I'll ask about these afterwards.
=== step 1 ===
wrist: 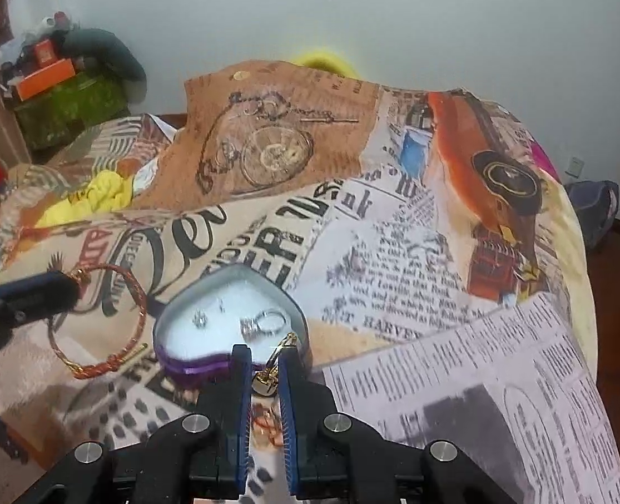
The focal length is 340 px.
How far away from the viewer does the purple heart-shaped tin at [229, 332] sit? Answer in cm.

22.0cm

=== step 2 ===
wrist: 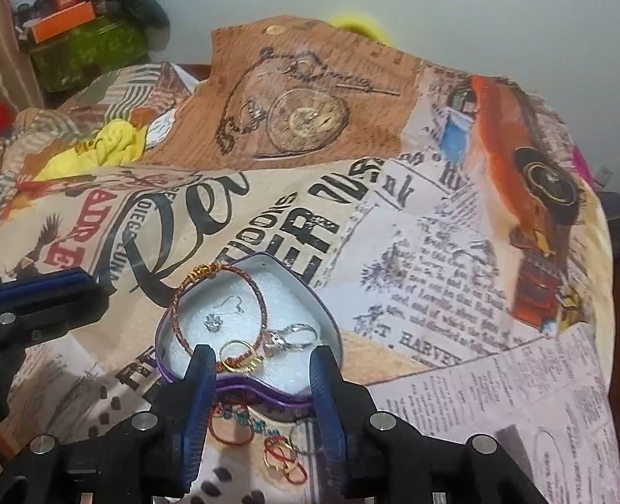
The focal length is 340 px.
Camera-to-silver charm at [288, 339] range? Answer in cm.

18.7cm

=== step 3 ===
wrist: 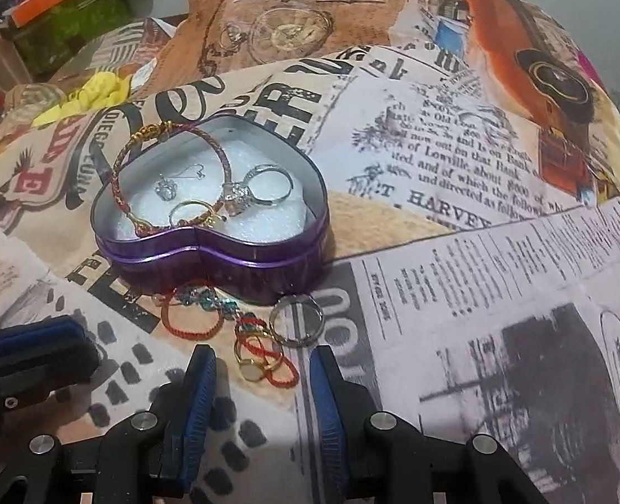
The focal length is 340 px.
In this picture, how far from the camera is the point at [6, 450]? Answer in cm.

7.7cm

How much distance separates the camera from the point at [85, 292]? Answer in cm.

13.3cm

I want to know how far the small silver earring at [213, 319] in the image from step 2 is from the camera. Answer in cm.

19.0cm

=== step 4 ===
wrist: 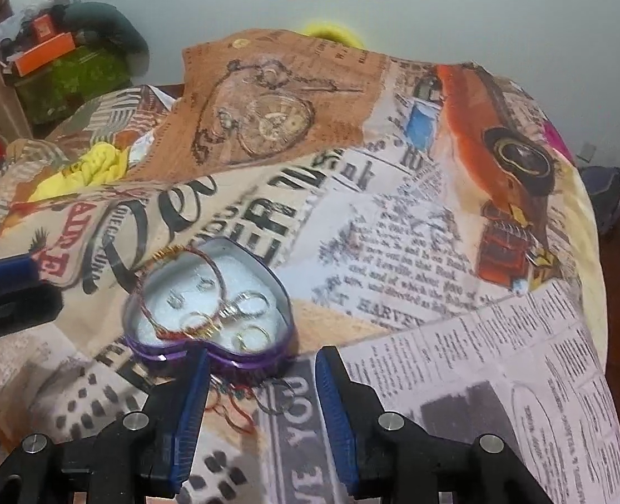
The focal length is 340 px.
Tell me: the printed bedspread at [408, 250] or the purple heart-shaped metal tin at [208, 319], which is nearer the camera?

The purple heart-shaped metal tin

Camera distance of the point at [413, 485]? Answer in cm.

5.7cm

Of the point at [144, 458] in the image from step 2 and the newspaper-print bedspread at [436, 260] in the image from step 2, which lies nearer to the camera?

The point at [144, 458] in the image from step 2

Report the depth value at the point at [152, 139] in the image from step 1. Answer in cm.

93.4cm

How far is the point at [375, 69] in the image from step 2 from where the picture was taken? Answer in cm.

53.3cm

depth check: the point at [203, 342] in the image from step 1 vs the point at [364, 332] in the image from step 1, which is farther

The point at [364, 332] in the image from step 1

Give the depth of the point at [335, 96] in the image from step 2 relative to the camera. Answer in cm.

51.2cm

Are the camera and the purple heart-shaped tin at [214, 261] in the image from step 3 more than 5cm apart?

Yes

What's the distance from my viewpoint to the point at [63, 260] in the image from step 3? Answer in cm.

16.0cm

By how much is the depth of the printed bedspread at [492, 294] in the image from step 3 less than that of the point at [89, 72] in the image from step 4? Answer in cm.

103.5cm

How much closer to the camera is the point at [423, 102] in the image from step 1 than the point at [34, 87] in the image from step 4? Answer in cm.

37.6cm

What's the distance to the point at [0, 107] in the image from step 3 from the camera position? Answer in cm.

65.3cm

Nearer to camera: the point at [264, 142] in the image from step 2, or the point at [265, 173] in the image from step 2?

The point at [265, 173] in the image from step 2

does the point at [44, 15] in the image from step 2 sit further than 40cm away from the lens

Yes

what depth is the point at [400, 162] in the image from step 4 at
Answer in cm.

38.2cm

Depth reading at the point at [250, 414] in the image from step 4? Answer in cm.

17.4cm

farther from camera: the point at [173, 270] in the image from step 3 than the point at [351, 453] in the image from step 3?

Yes

